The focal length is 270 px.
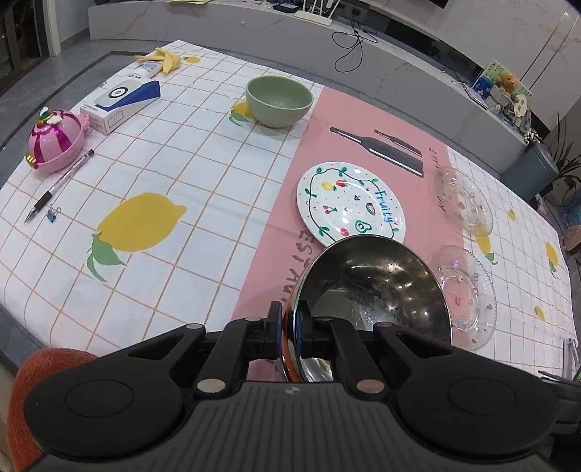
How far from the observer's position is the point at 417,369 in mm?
62

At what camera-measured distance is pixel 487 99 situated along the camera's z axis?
3.704 ft

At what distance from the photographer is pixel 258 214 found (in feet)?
0.952

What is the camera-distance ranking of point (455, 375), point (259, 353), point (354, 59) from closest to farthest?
point (455, 375)
point (259, 353)
point (354, 59)

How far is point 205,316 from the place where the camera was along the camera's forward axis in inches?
8.95

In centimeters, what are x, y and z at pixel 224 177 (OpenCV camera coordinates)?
(-7.7, -7.5, 30.3)

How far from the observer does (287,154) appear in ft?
1.129

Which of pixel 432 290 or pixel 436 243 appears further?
pixel 436 243

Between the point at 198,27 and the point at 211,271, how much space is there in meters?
1.567

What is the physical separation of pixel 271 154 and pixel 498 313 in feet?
1.334

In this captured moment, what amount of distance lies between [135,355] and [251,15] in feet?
5.044

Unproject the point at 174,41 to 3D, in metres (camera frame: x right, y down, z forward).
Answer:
(-0.705, -1.212, 1.185)

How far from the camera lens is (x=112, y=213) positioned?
24.7 cm

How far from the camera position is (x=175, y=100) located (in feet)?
1.159

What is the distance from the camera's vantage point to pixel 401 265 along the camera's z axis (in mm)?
188

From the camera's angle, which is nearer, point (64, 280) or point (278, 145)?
point (64, 280)

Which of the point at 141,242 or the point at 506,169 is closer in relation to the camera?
the point at 141,242

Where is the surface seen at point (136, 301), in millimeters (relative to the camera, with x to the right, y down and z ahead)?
(-141, 55, 216)

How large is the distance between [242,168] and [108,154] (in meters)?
0.185

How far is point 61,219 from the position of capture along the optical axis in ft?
0.743

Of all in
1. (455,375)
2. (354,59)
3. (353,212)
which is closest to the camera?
(455,375)

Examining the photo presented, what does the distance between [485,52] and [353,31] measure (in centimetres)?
80.9

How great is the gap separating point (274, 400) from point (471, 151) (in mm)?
1777
